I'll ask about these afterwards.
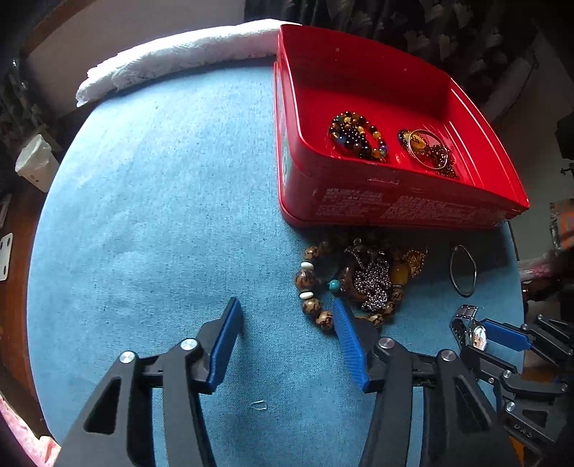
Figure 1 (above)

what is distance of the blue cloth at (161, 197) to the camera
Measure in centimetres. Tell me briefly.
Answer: It's roughly 13.7 cm from the lens.
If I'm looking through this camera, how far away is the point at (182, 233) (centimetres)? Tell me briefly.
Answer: Roughly 13.0 cm.
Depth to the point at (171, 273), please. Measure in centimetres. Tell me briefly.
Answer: 12.1 cm from the camera.
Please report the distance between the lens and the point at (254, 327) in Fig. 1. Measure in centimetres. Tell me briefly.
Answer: Looks like 11.8 cm.
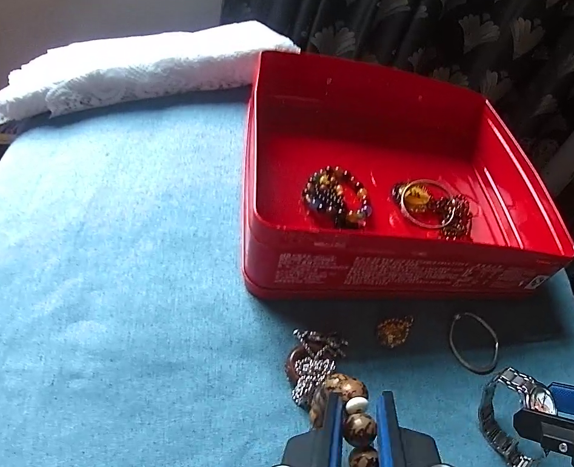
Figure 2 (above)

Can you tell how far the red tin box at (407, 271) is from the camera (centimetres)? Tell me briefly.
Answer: I'd say 22.0 cm.
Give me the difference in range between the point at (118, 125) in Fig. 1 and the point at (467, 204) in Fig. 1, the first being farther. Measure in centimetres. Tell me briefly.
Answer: 4.7 cm.
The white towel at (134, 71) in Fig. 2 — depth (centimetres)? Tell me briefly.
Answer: 33.0 cm from the camera.
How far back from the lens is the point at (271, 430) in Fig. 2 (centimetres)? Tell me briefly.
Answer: The depth is 18.1 cm.
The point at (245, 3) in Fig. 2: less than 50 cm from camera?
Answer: Nope
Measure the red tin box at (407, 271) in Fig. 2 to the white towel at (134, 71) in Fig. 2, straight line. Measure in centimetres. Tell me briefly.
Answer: 32.0 cm or so.
